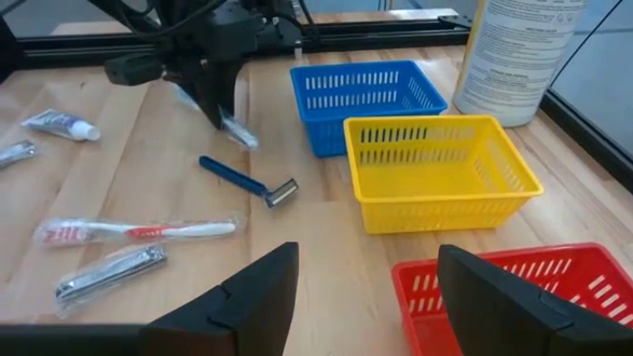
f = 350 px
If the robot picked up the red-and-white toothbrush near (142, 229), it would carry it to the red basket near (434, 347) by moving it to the right in the frame.
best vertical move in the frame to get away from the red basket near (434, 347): up
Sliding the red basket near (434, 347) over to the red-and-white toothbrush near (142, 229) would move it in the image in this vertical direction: up.
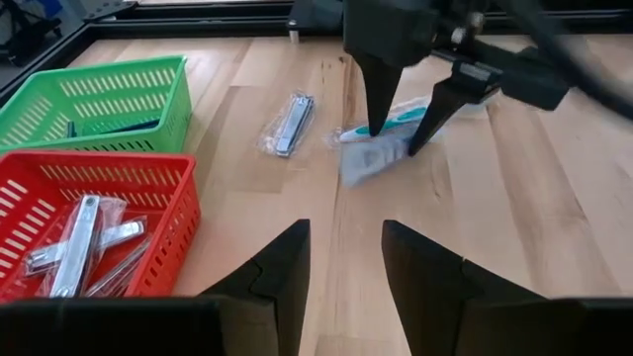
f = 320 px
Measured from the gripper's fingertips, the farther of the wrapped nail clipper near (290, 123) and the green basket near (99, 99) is the green basket.
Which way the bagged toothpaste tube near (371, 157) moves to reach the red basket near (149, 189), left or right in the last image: left.
